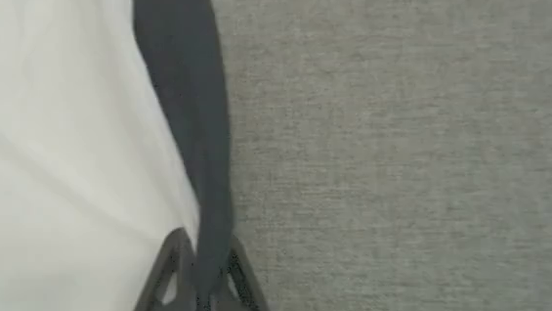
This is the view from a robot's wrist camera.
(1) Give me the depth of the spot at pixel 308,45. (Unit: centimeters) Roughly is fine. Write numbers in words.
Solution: fifteen centimetres
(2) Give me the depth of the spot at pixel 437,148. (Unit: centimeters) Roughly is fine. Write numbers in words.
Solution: fourteen centimetres
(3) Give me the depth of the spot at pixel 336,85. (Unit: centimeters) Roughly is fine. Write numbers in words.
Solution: fifteen centimetres
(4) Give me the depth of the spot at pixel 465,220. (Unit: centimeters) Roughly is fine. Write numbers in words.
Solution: thirteen centimetres
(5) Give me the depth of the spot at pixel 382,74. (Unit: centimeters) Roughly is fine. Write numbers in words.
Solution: fifteen centimetres
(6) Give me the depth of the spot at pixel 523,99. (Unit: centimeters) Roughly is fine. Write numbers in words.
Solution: fourteen centimetres
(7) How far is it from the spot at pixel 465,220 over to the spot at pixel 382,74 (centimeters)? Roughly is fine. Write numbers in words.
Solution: five centimetres
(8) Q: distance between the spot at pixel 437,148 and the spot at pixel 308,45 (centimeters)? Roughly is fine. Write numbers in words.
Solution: five centimetres
